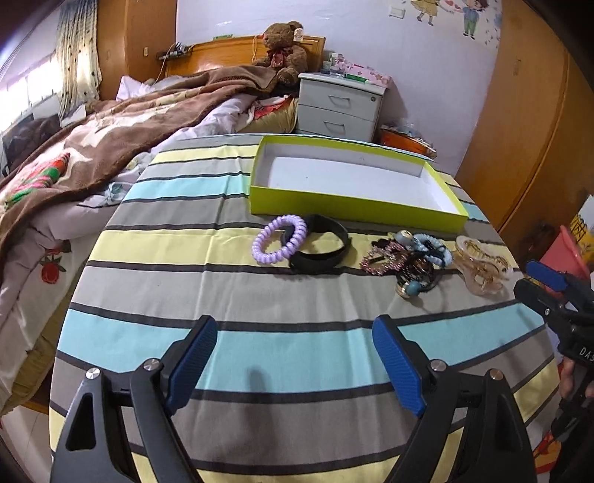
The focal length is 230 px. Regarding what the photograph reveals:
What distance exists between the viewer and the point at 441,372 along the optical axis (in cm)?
6.4

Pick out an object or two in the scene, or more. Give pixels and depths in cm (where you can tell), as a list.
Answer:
- empty lime-green box [356,206]: 22.8 cm
- brown blanket [123,123]
- white nightstand [340,106]: 88.6 cm
- black band [322,248]
- purple spiral hair tie [279,243]

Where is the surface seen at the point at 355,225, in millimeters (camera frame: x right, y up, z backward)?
(67, 33, -242)

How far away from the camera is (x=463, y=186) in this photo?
1.032 meters

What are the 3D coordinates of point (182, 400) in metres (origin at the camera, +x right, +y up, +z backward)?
(-0.042, -0.054, -0.065)

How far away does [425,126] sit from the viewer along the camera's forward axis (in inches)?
43.64

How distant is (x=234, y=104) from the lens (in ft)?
2.296

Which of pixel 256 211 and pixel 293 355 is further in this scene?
pixel 256 211

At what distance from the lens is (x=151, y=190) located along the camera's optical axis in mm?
257

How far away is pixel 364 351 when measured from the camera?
0.153 meters

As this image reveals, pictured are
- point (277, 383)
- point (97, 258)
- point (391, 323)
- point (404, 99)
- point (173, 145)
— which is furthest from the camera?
point (404, 99)

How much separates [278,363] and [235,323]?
1.70 inches

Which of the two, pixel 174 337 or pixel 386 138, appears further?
pixel 386 138

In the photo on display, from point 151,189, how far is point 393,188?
13.57 inches

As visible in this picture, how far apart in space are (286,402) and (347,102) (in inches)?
43.79

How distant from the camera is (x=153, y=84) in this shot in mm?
1231

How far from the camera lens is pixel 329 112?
0.926 metres

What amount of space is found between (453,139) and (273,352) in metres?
1.615
